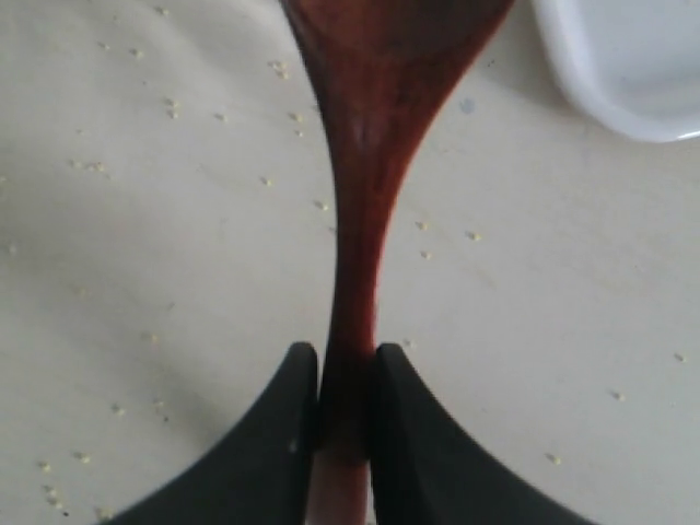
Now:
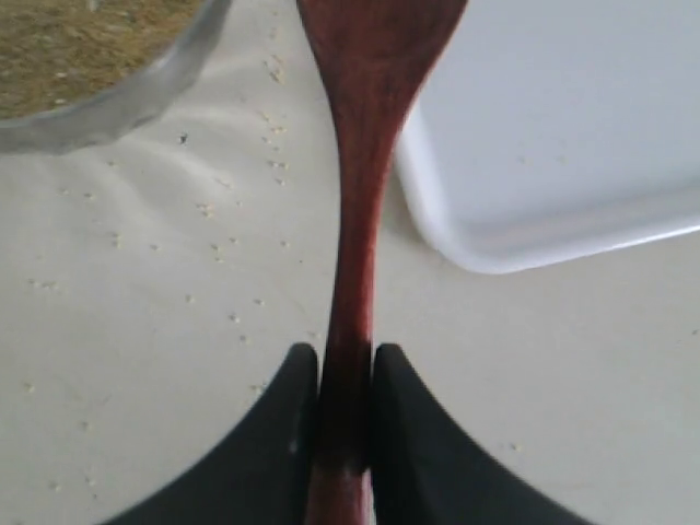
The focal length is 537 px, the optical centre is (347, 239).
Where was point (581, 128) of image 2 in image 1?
out of view
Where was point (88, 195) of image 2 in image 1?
[133, 52]
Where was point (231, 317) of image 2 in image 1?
[317, 204]
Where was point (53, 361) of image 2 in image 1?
[105, 258]
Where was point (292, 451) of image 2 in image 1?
on the gripper
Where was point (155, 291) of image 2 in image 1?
[224, 172]
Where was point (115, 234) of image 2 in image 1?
[170, 101]
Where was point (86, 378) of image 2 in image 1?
[147, 279]
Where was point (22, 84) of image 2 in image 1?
out of view
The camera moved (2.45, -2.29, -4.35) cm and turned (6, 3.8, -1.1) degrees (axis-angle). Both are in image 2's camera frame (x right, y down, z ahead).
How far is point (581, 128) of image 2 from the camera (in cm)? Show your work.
Match in image 1: out of view, so can't triangulate
Depth by eye ≈ 23.1 cm
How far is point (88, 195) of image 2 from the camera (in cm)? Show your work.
Match in image 1: (133, 52)
Lens distortion: small
With the camera's turn undone = (133, 52) rotated by (-6, -3.8, 1.1) degrees = (101, 104)
Parallax in y = 104 - 195 = -91 px
Pixels from centre = 104 - 239 = -135 px
Depth = (focal length × move down - pixels from centre × move ahead) / parallax = (537 × (-2.29) - (-135) × (-4.35)) / (-91) = (-1229.73 - 587.25) / (-91) = -1816.98 / (-91) = 20.0 cm
